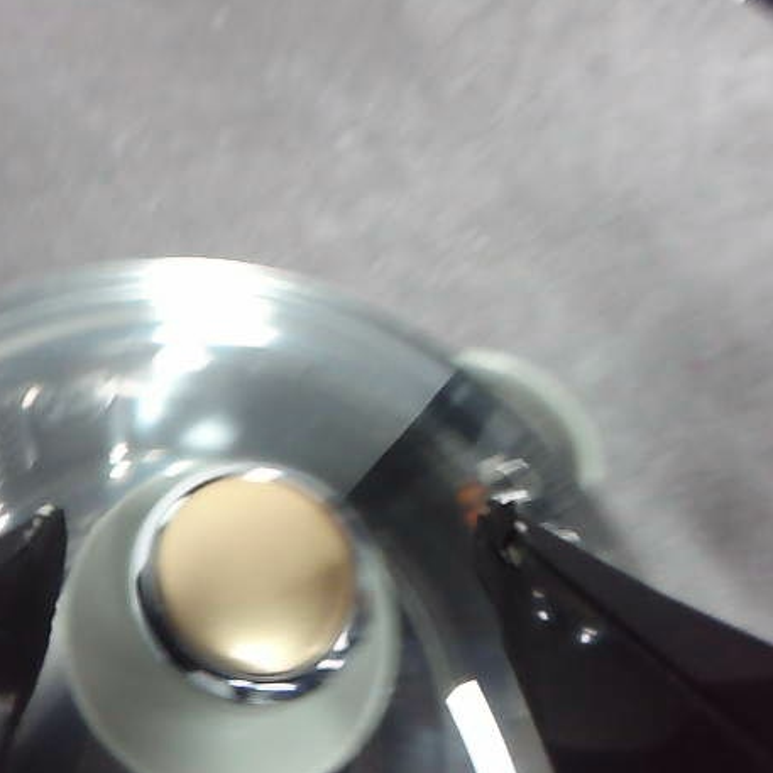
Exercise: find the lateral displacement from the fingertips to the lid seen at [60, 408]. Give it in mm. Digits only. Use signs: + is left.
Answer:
65
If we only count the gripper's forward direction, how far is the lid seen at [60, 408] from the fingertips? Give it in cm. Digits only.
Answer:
10.3
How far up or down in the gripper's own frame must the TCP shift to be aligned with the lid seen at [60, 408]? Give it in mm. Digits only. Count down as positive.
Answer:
21
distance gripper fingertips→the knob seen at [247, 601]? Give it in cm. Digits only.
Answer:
1.7
